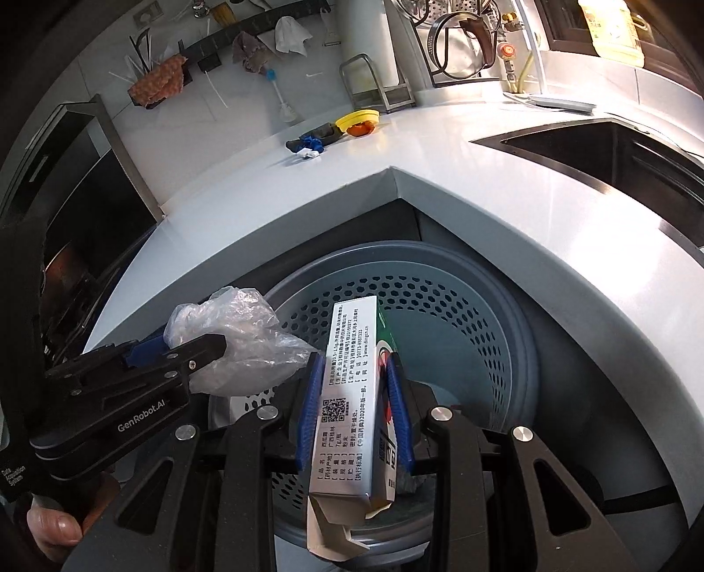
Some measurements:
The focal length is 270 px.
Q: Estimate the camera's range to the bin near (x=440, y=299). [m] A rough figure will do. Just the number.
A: 0.26
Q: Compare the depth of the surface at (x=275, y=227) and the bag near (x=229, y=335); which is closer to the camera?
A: bag near (x=229, y=335)
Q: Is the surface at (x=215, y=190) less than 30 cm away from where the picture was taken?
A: no
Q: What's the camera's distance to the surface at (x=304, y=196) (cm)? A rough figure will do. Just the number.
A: 25
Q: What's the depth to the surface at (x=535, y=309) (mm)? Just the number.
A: 149
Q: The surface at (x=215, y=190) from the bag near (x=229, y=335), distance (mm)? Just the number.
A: 515
